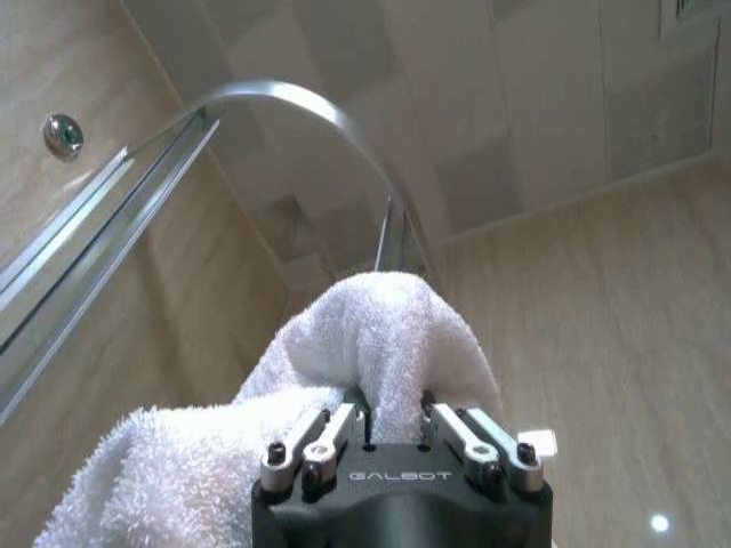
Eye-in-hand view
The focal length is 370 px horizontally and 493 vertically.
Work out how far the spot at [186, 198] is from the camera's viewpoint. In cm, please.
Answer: 148.6 centimeters
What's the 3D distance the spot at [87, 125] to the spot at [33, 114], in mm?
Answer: 139 millimeters
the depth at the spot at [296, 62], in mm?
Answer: 1369 millimeters
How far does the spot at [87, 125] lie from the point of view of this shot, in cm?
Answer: 119.2 centimeters
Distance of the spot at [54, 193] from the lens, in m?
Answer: 1.072 meters
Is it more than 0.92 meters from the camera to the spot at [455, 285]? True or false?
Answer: True
